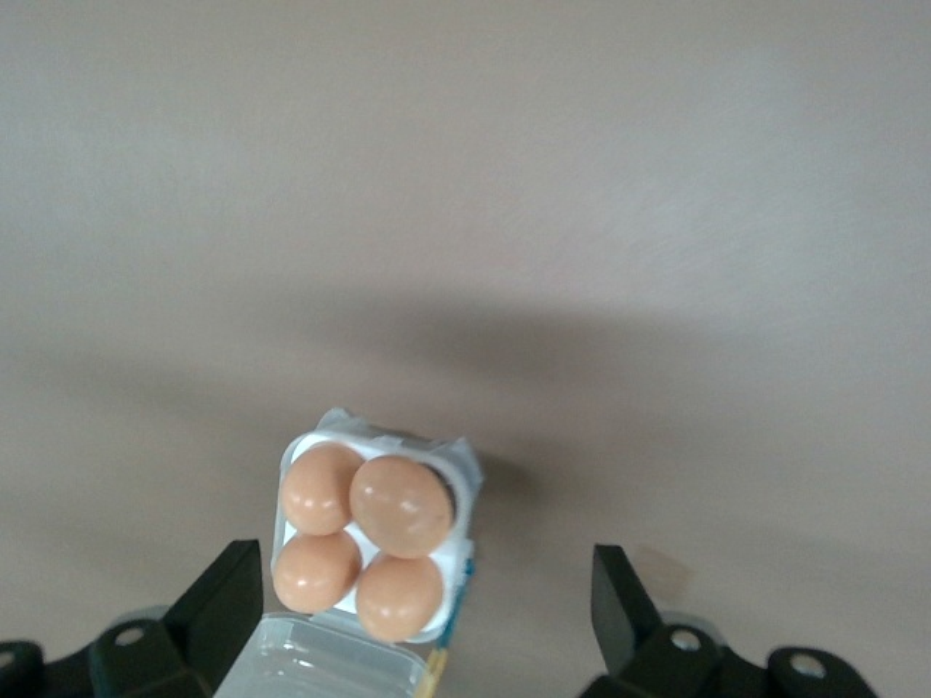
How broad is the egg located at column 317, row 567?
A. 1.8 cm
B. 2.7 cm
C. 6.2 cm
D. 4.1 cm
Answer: D
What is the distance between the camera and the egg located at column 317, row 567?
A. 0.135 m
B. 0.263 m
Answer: B
